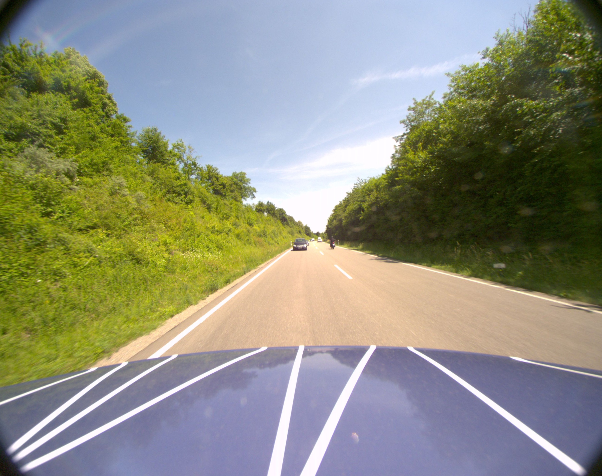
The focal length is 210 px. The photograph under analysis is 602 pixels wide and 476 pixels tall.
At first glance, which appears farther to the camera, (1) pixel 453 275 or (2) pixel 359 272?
(2) pixel 359 272

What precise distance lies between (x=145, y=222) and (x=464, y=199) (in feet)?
66.2

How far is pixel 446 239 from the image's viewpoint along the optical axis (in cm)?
1551

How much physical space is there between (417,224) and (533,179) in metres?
10.3

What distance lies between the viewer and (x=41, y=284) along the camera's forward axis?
572 centimetres

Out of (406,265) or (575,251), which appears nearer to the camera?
(575,251)

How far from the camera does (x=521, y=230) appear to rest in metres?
10.1

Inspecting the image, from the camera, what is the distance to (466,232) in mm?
13843

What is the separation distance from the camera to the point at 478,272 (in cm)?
824

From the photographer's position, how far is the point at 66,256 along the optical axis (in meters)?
6.91

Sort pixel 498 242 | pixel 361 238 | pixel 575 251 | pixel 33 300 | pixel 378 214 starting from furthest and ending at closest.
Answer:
pixel 361 238
pixel 378 214
pixel 498 242
pixel 575 251
pixel 33 300

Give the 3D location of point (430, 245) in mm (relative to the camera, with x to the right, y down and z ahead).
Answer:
(10681, 455, 17541)

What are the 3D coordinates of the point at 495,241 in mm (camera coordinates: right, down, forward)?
(10715, 58, 11684)

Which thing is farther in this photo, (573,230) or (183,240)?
(183,240)

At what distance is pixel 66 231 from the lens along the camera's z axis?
855 cm

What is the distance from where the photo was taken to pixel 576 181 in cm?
812

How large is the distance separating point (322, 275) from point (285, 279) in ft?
5.85

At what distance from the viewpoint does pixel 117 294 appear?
22.4 feet

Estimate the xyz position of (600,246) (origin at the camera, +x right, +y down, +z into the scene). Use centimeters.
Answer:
(1070, 24, 759)

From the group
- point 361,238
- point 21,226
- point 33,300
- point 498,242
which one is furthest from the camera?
point 361,238

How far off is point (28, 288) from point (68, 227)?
4497 mm

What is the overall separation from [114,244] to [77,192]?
5.76 metres

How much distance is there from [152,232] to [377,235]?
88.9ft
